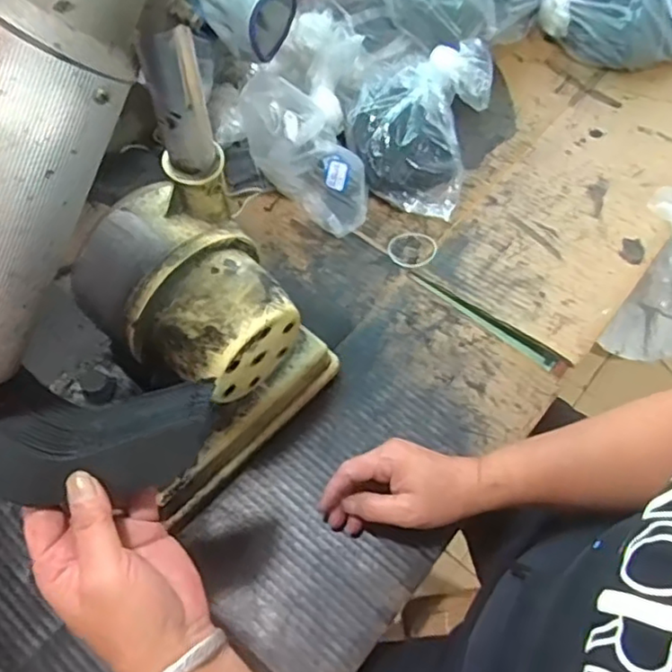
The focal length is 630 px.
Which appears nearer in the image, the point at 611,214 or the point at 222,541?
the point at 222,541

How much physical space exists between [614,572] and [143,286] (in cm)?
33.2

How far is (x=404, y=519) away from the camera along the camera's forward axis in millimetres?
501

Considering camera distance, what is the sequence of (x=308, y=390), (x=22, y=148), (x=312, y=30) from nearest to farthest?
1. (x=22, y=148)
2. (x=308, y=390)
3. (x=312, y=30)

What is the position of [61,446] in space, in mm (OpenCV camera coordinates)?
(-147, 60, 339)

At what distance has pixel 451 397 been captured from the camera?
612mm

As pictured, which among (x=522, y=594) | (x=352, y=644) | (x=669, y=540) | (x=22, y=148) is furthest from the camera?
(x=352, y=644)

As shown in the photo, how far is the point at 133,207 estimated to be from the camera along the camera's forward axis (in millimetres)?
445

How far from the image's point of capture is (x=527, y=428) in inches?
23.62

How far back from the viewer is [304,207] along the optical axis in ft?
2.337

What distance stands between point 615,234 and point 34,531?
63.0cm

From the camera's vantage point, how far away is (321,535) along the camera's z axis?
0.548m

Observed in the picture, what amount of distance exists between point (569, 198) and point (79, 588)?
2.086 feet

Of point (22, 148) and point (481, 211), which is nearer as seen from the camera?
point (22, 148)

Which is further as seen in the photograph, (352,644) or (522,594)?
(352,644)

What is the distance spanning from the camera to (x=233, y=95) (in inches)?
27.88

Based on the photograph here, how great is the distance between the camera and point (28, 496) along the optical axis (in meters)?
0.335

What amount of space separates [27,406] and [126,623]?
0.125m

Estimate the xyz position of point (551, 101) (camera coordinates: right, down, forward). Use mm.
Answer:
(280, -306, 825)

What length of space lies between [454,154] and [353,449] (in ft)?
1.126

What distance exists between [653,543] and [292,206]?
1.684ft

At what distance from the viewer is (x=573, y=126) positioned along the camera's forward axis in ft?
2.631

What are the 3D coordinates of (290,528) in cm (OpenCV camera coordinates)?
(-3.9, 16.7, 54.7)
